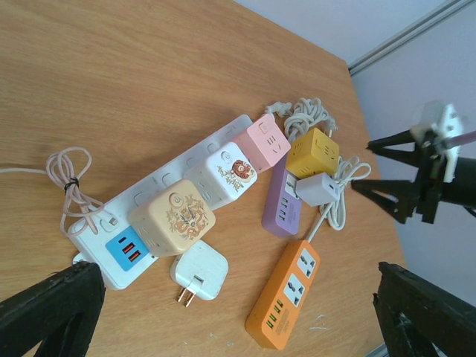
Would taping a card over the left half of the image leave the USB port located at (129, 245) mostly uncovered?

No.

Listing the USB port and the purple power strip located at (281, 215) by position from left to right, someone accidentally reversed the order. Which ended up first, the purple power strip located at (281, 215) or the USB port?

The purple power strip.

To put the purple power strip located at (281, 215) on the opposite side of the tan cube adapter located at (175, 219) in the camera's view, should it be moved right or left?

Left.

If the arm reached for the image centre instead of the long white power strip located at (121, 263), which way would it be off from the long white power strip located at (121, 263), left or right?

Right.

